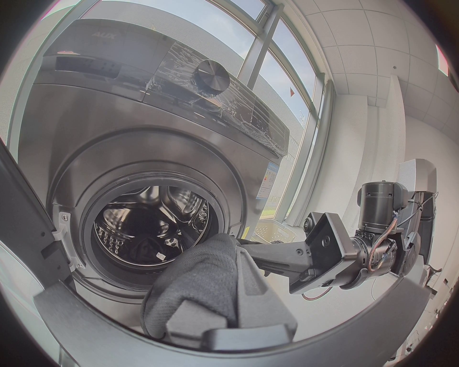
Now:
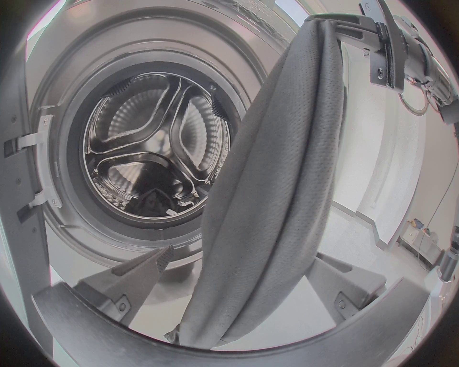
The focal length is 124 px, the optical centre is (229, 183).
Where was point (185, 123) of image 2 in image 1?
hidden
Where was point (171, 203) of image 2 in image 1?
[160, 248]
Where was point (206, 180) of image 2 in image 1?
[189, 222]
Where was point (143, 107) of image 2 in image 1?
hidden
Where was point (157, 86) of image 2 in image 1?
hidden
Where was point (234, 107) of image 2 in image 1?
[210, 205]
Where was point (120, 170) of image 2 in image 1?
[114, 213]
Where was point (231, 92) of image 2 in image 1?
[208, 197]
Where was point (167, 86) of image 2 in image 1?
hidden
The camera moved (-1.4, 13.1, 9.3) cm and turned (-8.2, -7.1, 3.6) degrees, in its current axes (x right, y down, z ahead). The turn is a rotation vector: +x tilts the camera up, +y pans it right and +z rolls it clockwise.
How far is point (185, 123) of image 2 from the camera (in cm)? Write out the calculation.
Same point in image 1: hidden, so can't triangulate
Depth by eye ~ 40.5 cm
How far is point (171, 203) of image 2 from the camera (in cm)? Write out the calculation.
Same point in image 1: (160, 248)
Lens distortion: too large to triangulate
Depth by eye ~ 34.9 cm
